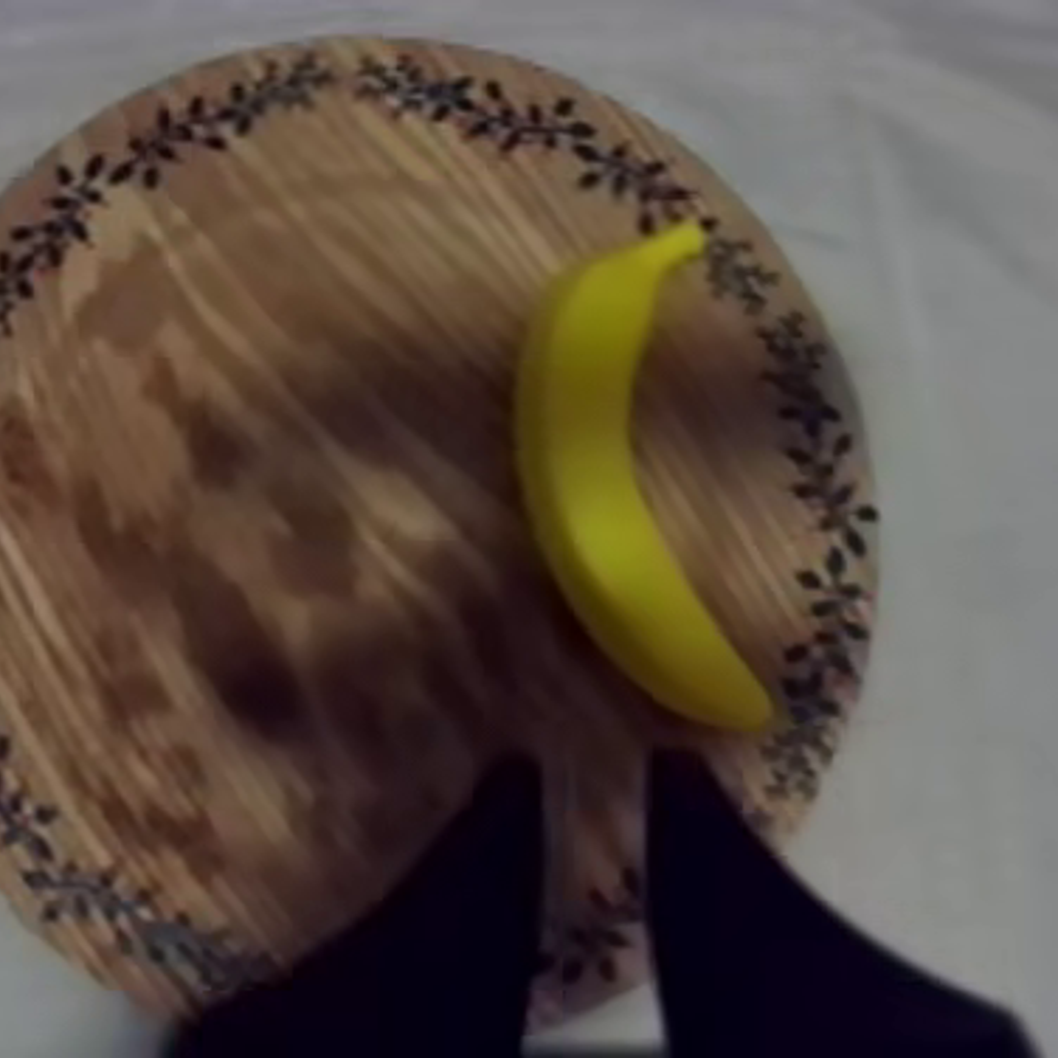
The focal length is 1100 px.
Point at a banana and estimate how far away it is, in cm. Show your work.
Position in the image: (631, 597)
Opposite edges: (597, 256), (662, 701)
Apparent span = √((662 − 597)² + (701 − 256)²) = 450 px
Physical span ≈ 12.5 cm
Depth = focal length × physical span / apparent span = 1100 × 12.5 / 450 = 30.6 cm
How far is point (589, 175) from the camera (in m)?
0.321
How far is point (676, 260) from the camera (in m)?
0.313
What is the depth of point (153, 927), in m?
0.271
